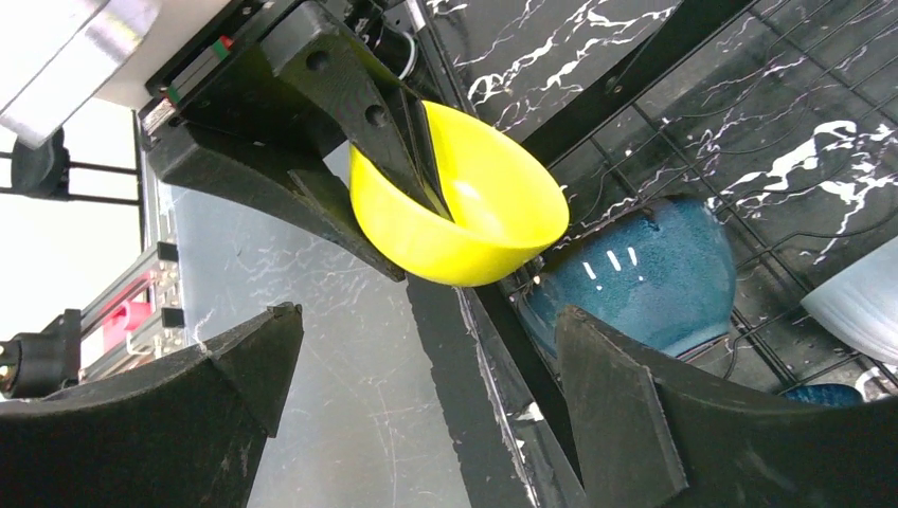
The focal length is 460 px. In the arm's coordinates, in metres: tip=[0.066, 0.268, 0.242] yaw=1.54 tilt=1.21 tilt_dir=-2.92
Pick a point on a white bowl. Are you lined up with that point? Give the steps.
White bowl: at (852, 304)
Where the gripper would land if lowered vertically: (607, 348)
Error right in the picture ≈ 0.127 m
Error up in the picture ≈ 0.008 m
Picture right, in the arm's axes = (cos(yaw), sin(yaw)) = (cos(1.54), sin(1.54)) = (0.031, 1.000)
Picture up, in the arm's axes = (-sin(yaw), cos(yaw)) = (-1.000, 0.031)
Move = error right × picture right + error up × picture up = 0.127 × (0.031, 1.000) + 0.008 × (-1.000, 0.031) = (-0.004, 0.127) m
Goal = tip + move = (0.066, 0.268) + (-0.004, 0.127) = (0.062, 0.395) m
Distance to move = √((-0.004)² + 0.127²) = 0.127 m
Lined up (within 0.02 m)? 0.127 ≥ 0.02, so no
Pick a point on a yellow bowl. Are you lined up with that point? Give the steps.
Yellow bowl: at (506, 203)
Where the gripper would land if lowered vertically: (607, 348)
Error right in the picture ≈ -0.012 m
Error up in the picture ≈ 0.071 m
Picture right, in the arm's axes = (cos(yaw), sin(yaw)) = (cos(1.54), sin(1.54)) = (0.031, 1.000)
Picture up, in the arm's axes = (-sin(yaw), cos(yaw)) = (-1.000, 0.031)
Move = error right × picture right + error up × picture up = -0.012 × (0.031, 1.000) + 0.071 × (-1.000, 0.031) = (-0.071, -0.010) m
Goal = tip + move = (0.066, 0.268) + (-0.071, -0.010) = (-0.005, 0.258) m
Distance to move = √((-0.071)² + (-0.010)²) = 0.072 m
Lined up (within 0.02 m)? 0.072 ≥ 0.02, so no
